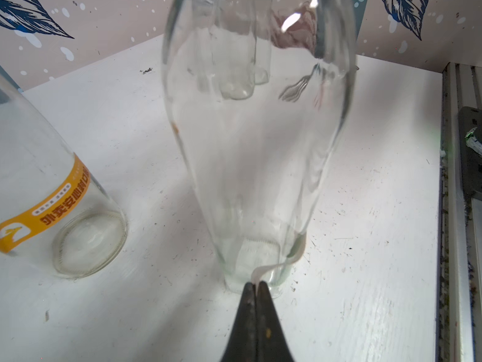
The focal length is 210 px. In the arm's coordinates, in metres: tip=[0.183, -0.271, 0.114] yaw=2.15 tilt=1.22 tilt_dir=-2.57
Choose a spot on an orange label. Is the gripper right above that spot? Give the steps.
Orange label: pixel (32, 222)
Spot straight below the gripper: (255, 331)
Gap right in the image ≈ -0.142 m
Gap up in the image ≈ 0.042 m
Image right, in the arm's axes = (cos(yaw), sin(yaw)) = (cos(2.15), sin(2.15)) = (-0.547, 0.837)
Image up, in the arm's axes = (-sin(yaw), cos(yaw)) = (-0.837, -0.547)
Move = gap right × image right + gap up × image up = -0.142 × (-0.547, 0.837) + 0.042 × (-0.837, -0.547) = (0.043, -0.142) m
New position = tip + move = (0.183, -0.271) + (0.043, -0.142) = (0.226, -0.413) m
Distance to move = √(0.043² + (-0.142)²) = 0.148 m
Lined up (within 0.02 m)? 0.148 ≥ 0.02, so no
